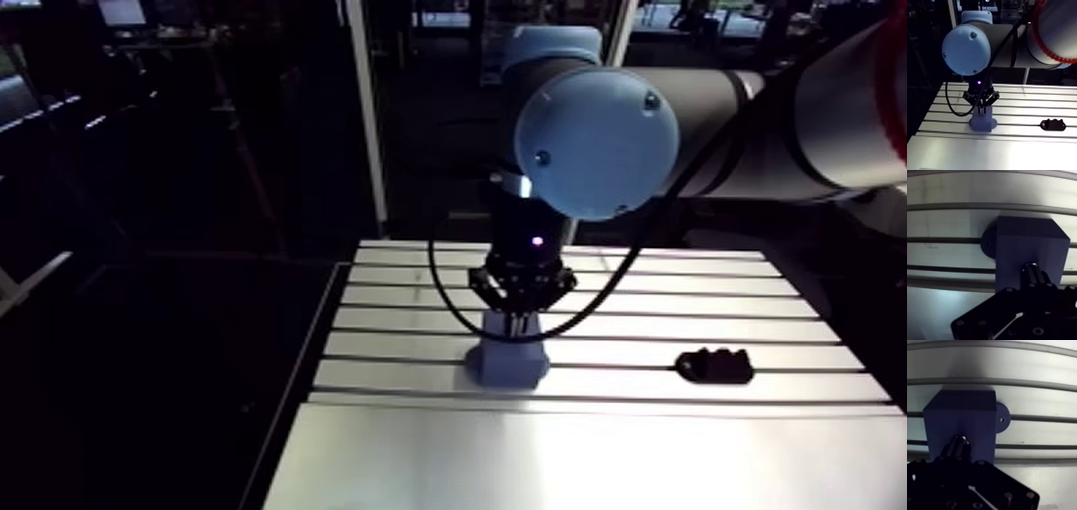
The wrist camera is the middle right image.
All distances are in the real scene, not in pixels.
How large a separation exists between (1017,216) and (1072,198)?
8.0cm

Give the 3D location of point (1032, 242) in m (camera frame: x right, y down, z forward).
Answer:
(0.039, -0.013, 0.165)

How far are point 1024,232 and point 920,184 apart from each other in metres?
0.154

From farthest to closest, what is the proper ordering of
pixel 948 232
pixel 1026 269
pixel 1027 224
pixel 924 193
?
pixel 948 232 > pixel 924 193 > pixel 1027 224 > pixel 1026 269

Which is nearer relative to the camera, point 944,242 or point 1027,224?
point 1027,224

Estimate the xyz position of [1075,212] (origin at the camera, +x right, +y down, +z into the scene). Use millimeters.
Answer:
(119, -61, 221)

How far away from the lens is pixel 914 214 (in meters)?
0.228

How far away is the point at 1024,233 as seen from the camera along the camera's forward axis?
17.2 centimetres

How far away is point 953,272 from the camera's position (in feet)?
0.892

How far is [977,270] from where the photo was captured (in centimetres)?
27.2

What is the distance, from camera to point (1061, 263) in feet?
0.570

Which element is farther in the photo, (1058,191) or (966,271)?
(966,271)

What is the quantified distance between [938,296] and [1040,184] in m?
0.237

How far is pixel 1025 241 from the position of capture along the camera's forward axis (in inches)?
6.50

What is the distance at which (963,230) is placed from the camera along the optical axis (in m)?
0.237

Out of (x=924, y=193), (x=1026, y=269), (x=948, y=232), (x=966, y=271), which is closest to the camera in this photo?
(x=1026, y=269)

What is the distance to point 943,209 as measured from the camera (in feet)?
0.737

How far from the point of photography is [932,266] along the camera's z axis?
26.9 cm

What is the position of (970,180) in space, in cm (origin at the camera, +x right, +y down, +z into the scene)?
(-2.7, -9.4, 20.5)

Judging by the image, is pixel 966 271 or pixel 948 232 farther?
pixel 966 271

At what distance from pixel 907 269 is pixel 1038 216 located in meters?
0.227

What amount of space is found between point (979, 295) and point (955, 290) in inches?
1.55

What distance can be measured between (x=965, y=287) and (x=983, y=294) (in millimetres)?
31
